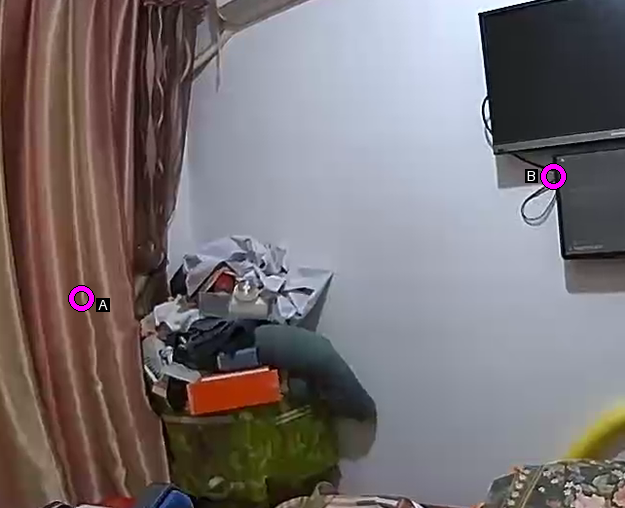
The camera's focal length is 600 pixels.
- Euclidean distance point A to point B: 1.5m.
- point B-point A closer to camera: Point B.
